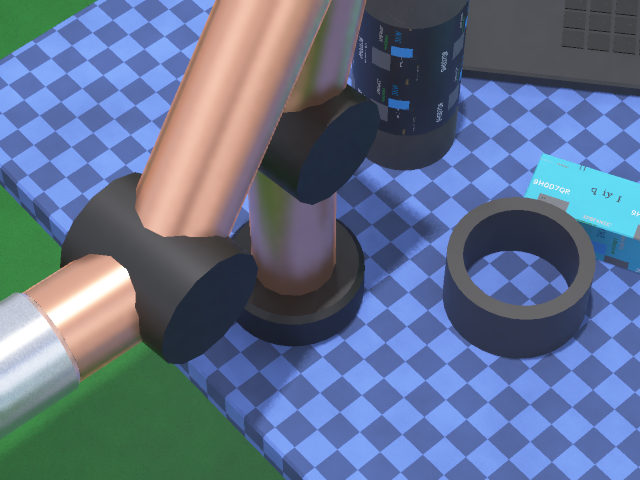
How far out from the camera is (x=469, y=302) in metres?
1.13

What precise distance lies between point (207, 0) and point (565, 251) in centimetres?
35.6

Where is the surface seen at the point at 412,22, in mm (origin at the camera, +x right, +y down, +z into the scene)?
(59, -139, 1122)

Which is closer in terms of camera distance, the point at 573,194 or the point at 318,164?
the point at 318,164

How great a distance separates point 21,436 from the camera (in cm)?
201.8

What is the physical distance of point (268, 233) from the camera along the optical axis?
1.10m

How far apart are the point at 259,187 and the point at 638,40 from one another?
15.06 inches

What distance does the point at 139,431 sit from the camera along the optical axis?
2021 millimetres

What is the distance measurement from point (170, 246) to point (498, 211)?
1.074ft

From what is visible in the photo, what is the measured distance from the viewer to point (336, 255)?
116.5 centimetres

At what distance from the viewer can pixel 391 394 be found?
3.756 feet

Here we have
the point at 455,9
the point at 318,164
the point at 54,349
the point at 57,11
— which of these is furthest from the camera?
the point at 57,11

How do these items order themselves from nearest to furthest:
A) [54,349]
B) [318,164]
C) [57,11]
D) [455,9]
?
[54,349]
[318,164]
[455,9]
[57,11]

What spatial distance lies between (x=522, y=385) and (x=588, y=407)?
1.76 inches

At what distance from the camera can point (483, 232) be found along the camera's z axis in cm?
118.0

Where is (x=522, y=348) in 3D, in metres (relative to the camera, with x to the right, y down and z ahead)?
(0.132, 0.071, 1.150)

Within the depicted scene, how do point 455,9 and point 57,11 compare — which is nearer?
point 455,9

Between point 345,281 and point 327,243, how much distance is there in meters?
0.04

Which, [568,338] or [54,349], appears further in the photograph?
[568,338]

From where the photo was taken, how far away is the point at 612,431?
3.705ft

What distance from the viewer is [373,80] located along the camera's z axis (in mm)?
1182

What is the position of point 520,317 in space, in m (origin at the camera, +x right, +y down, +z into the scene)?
(0.128, 0.049, 1.122)

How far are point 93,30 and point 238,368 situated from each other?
1.044 ft
